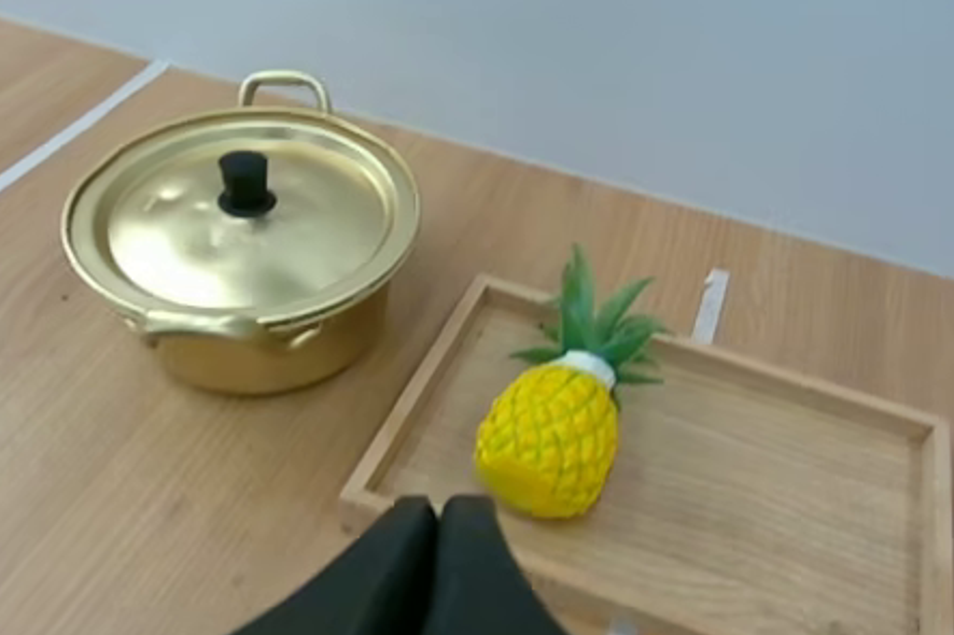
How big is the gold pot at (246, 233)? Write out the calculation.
Real span ≈ 16.6 cm
Edges: (159, 130), (365, 350)
Span in pixels = √((365 - 159)² + (350 - 130)²) = 301 px
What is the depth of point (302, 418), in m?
0.422
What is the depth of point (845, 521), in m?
0.397
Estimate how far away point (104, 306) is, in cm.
46.3
